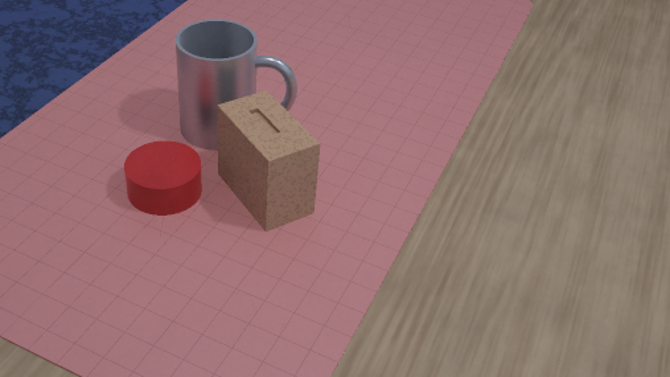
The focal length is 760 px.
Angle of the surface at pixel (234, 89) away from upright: 0 deg
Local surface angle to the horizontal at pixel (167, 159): 0 deg
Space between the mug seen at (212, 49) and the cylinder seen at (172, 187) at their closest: 0.03 metres
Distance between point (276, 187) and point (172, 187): 0.08 metres
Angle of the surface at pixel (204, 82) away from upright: 0 deg
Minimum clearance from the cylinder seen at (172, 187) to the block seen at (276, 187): 0.02 metres
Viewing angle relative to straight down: 49 deg
